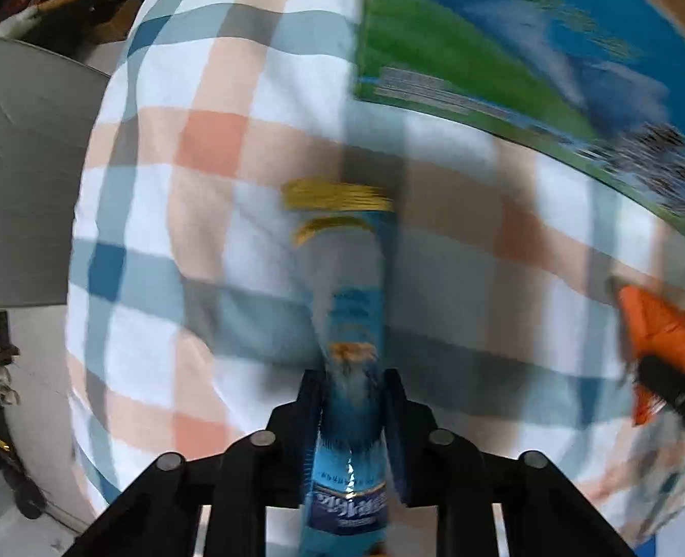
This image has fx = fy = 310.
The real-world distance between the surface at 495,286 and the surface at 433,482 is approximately 87 mm.
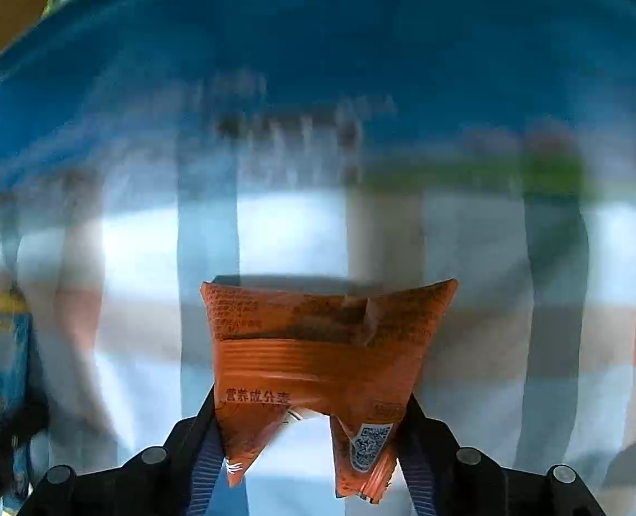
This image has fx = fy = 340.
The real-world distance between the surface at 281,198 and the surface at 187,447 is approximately 90 mm.
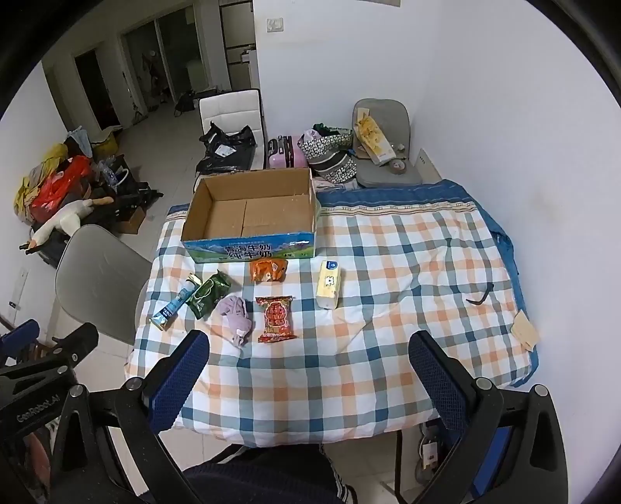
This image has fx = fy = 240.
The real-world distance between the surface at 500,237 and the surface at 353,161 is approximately 979 mm.
